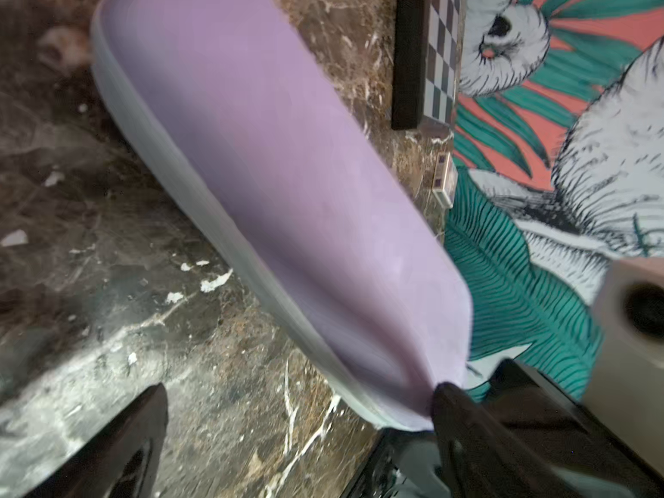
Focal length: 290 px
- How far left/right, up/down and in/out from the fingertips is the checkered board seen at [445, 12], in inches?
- 6.9 inches to the right, 5.9 inches up, 13.6 inches forward.
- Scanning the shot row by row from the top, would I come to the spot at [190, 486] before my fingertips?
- No.
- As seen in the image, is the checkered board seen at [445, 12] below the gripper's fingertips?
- No.
